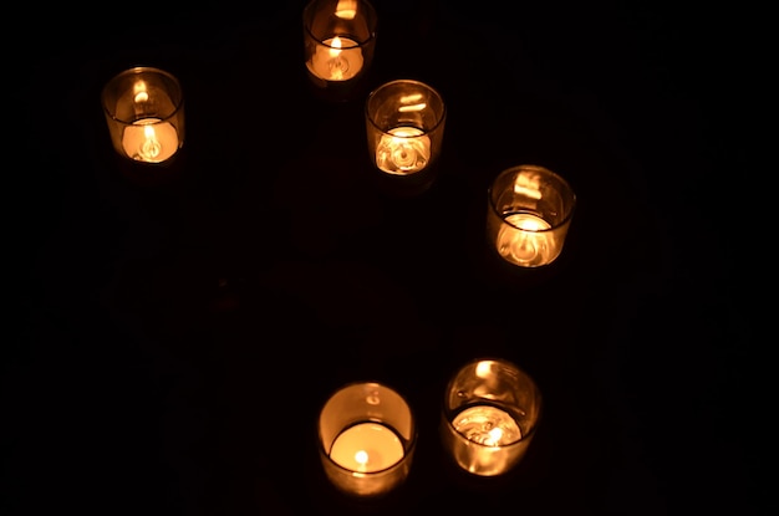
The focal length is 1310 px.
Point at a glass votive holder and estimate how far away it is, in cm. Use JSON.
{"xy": [405, 134], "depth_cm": 88.0}
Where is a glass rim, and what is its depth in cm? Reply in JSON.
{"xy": [548, 173], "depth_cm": 83.7}
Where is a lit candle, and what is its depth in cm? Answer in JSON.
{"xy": [367, 448], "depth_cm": 80.2}
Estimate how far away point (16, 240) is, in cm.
87.3
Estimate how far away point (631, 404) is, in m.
0.820
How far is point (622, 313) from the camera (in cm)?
85.3
